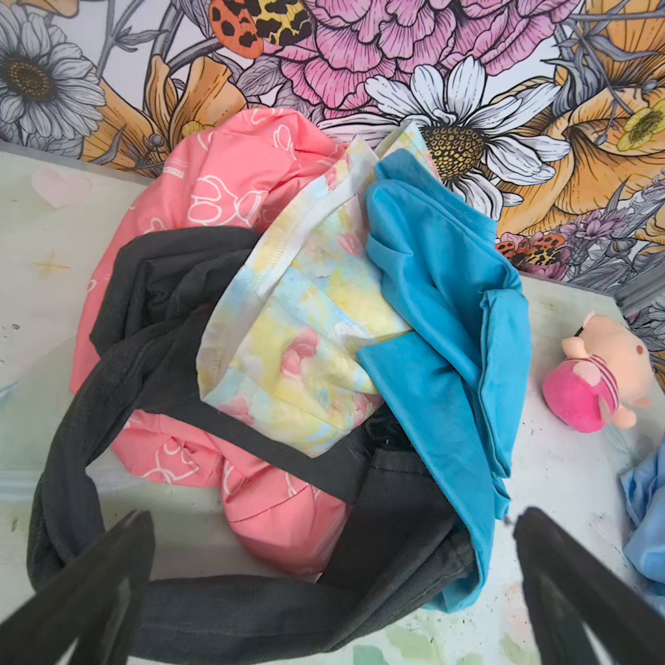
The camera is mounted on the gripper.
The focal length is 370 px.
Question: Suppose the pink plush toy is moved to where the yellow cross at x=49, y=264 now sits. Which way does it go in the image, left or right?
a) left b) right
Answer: a

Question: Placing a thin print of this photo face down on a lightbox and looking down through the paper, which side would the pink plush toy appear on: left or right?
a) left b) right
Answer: a

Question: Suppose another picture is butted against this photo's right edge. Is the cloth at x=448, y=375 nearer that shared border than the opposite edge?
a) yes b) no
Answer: a

